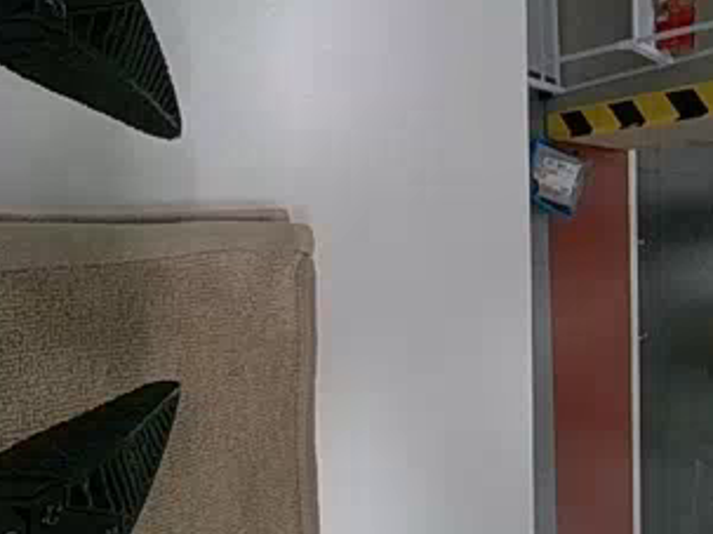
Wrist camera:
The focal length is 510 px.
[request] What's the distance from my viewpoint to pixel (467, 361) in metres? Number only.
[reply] 0.36
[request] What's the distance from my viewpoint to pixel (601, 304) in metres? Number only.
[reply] 2.45
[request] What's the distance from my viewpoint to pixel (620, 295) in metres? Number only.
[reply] 2.59
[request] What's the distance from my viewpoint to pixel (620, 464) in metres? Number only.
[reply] 2.64
